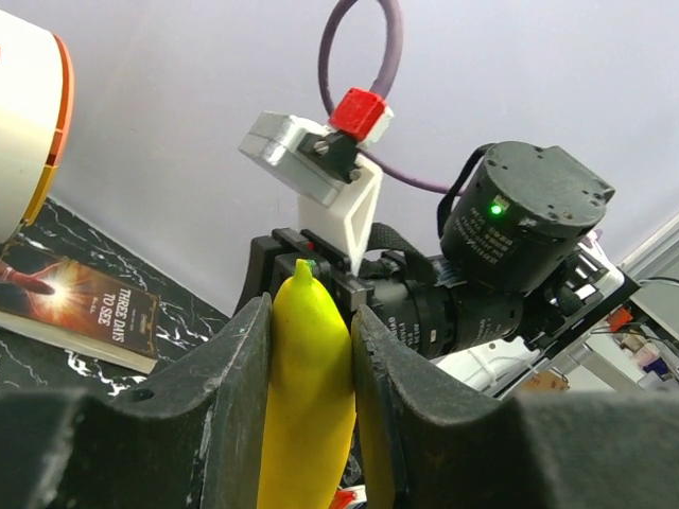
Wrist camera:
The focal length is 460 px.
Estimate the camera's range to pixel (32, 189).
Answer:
43.3 centimeters
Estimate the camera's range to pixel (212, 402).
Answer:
7.7 centimeters
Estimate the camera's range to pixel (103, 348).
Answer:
51.6 centimeters
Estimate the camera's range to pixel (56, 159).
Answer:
43.5 centimeters
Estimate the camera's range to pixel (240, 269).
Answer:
76.3 centimeters
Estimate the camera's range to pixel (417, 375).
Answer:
8.9 centimeters
